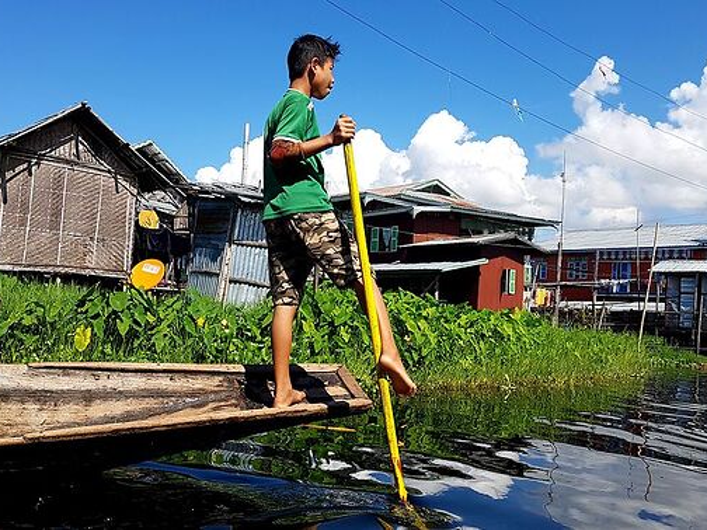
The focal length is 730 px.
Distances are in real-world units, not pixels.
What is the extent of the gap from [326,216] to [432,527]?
5.14 feet

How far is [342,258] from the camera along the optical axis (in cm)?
367

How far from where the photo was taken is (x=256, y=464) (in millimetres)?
4624

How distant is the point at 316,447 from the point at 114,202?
42.1 ft

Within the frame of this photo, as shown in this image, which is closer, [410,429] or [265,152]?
[265,152]

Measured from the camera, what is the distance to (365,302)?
3639mm

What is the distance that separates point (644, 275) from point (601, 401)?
26.3 meters

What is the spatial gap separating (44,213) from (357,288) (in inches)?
533

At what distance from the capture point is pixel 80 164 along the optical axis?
1608 centimetres

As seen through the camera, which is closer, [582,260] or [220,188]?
[220,188]

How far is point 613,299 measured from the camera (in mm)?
32272

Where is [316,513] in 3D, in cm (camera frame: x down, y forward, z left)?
(120, 352, 18)

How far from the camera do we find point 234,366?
414 centimetres

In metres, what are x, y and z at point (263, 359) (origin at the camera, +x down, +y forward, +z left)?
(1.04, 8.06, 1.00)

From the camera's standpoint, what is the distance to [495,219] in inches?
1060

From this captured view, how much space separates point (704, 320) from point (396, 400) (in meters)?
20.3

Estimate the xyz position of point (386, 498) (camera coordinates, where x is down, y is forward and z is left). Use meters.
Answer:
(1.24, 3.86, -0.17)

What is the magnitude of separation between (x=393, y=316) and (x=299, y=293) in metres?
6.11

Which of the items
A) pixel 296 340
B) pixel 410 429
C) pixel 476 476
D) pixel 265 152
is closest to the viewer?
pixel 265 152

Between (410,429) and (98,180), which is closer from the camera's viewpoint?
(410,429)

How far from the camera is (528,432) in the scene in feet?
21.6

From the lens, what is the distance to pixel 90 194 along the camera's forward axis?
16.3m

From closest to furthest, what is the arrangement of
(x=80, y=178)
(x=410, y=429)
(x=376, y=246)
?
(x=410, y=429) < (x=80, y=178) < (x=376, y=246)
